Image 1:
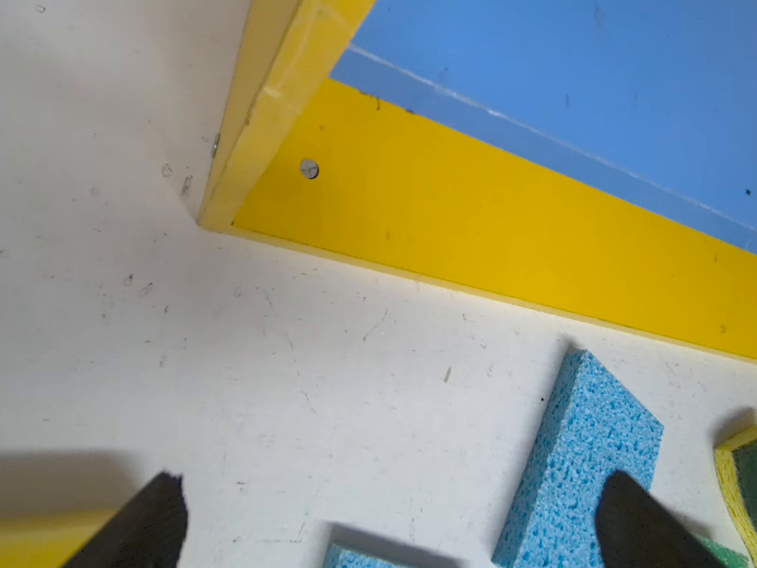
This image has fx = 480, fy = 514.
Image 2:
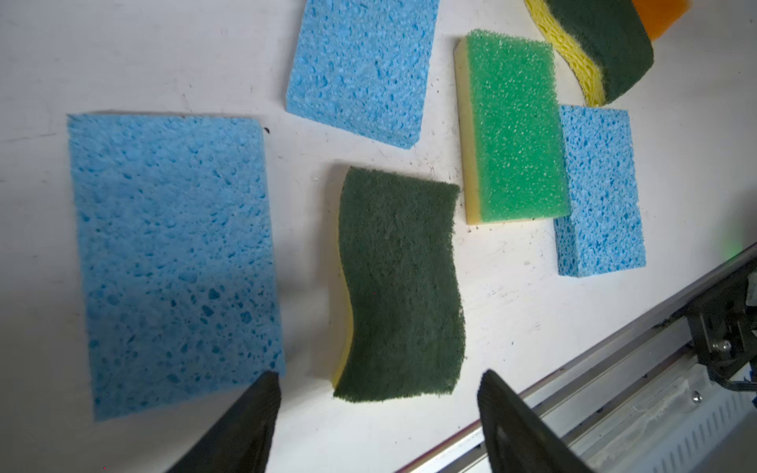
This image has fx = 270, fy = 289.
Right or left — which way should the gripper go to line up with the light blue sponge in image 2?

Left.

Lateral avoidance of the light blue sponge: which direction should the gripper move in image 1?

Left.

